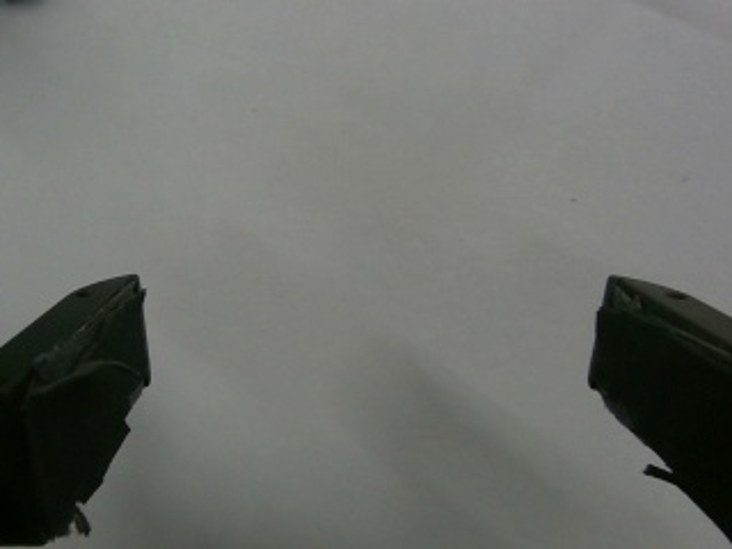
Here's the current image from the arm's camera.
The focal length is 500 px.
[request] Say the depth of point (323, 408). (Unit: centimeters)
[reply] about 14.3 cm
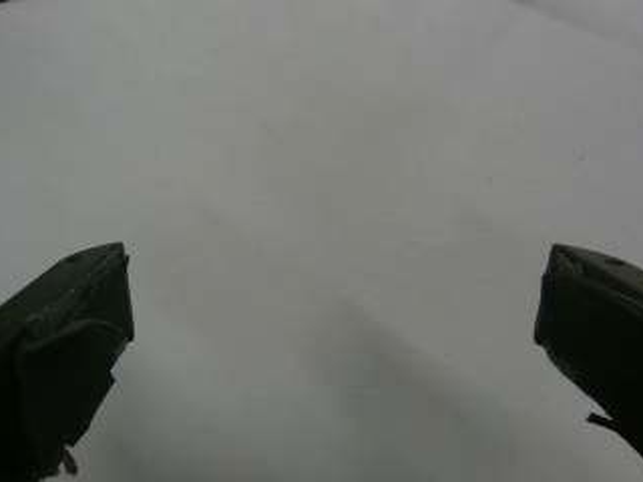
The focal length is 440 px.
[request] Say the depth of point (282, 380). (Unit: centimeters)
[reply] about 14.2 cm
